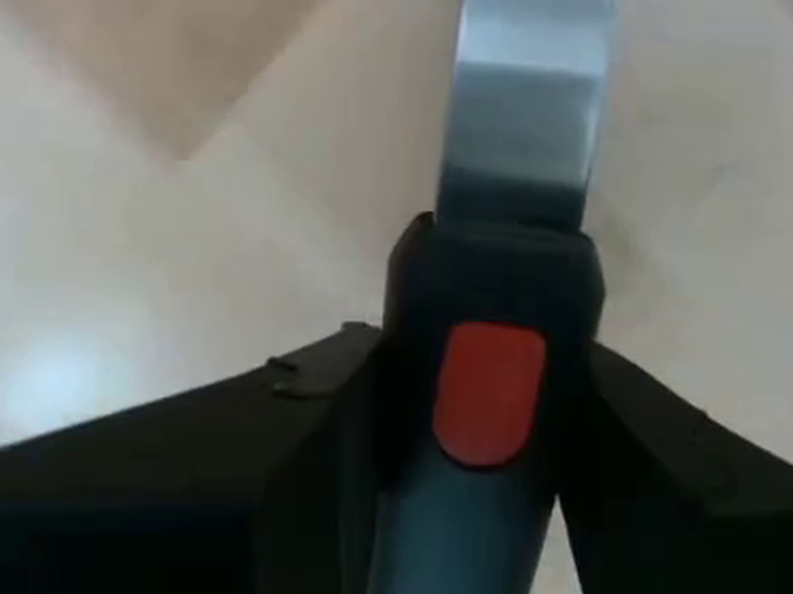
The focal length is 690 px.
Query: To centre the silver blade at 538,11 in the photo, should the camera be panned right or left?
Result: right
Query: Which is nearer to bumping into the top border of the picture: the red button at 491,375 or the silver blade at 538,11?
Result: the silver blade
Query: If a loop walks image rows from top to bottom, which of the silver blade at 538,11 or the red button at 491,375 does it hit last?
Result: the red button
